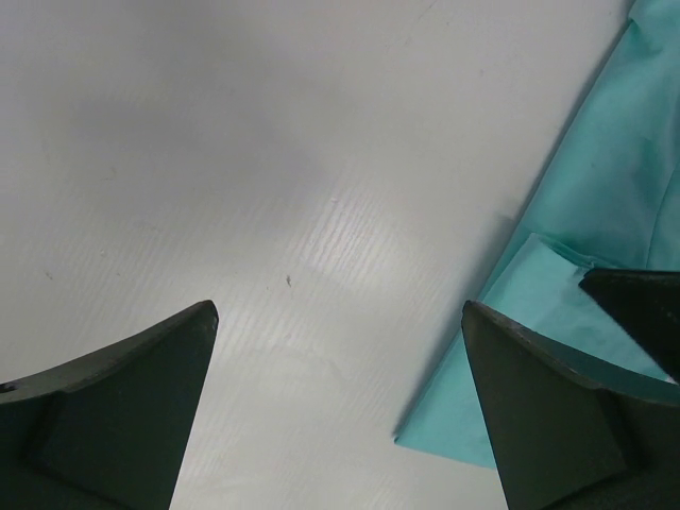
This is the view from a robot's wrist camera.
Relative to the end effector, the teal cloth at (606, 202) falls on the right.
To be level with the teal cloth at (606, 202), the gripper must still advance 134 millimeters.
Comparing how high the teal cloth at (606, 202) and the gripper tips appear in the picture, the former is higher.
